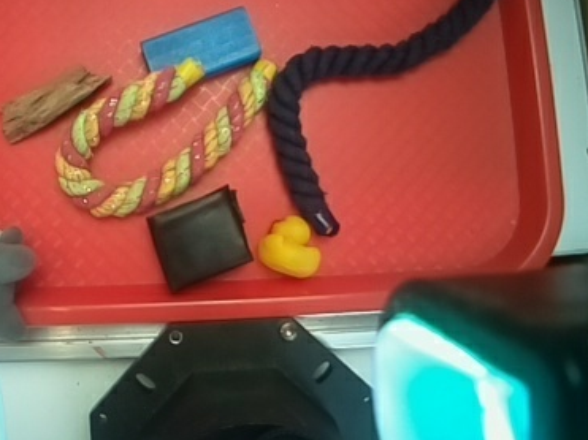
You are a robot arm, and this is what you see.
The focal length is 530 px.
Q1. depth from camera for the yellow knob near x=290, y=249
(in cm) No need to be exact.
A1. about 31 centimeters

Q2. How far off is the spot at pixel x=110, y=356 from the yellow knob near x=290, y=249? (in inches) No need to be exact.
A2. about 5 inches

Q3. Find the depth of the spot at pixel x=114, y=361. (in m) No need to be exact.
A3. about 0.30 meters

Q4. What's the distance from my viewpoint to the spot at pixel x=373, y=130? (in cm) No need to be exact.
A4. about 33 centimeters

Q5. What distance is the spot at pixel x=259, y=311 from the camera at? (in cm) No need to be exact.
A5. about 30 centimeters

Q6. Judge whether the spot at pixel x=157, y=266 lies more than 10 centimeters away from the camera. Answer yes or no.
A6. yes

